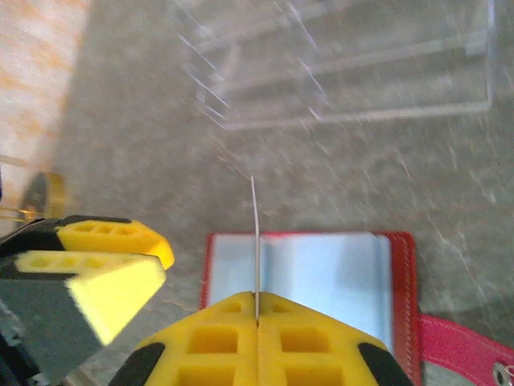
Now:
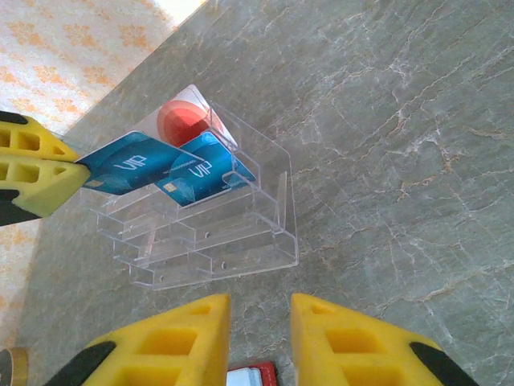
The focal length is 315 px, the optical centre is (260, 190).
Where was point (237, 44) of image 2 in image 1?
out of view
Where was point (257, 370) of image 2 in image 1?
[386, 239]
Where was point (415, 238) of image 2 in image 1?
out of view
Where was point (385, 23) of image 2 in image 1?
out of view
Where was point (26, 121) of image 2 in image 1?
moved
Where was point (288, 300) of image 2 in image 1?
[456, 157]
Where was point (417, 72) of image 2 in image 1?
out of view
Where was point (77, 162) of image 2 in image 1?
moved
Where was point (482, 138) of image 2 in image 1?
out of view
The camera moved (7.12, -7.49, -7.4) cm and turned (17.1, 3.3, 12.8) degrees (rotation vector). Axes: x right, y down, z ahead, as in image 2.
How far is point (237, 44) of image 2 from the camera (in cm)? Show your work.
Match in image 1: out of view, so can't triangulate
Estimated depth ≈ 40.1 cm
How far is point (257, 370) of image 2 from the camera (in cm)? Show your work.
Match in image 1: (386, 239)
Lens distortion: small
Corrected for the turn = (386, 239) rotated by (-17.1, -3.3, -12.8) degrees = (394, 310)
Disparity in x = 394 - 257 = 137 px
Pixels from centre = 394 - 260 = 134 px
Depth = (focal length · move right - pixels from centre · move ahead) / disparity = (315 · 7.12 - 134 · (-7.4)) / 137 = (2242.8 - (-991.6)) / 137 = 3234.4 / 137 = 23.6 cm
